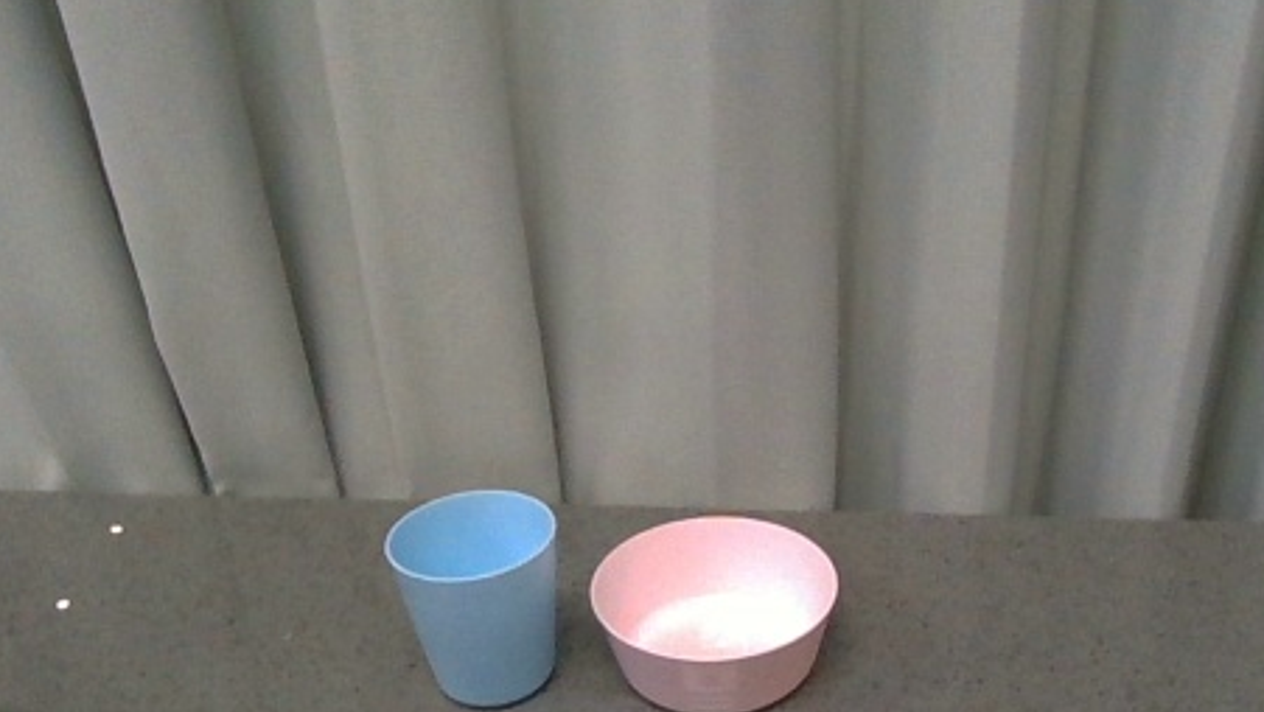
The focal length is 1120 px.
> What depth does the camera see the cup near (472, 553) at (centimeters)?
54.6 cm
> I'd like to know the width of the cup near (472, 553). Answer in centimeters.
6.5 cm
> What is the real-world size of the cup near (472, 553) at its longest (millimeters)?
102 mm
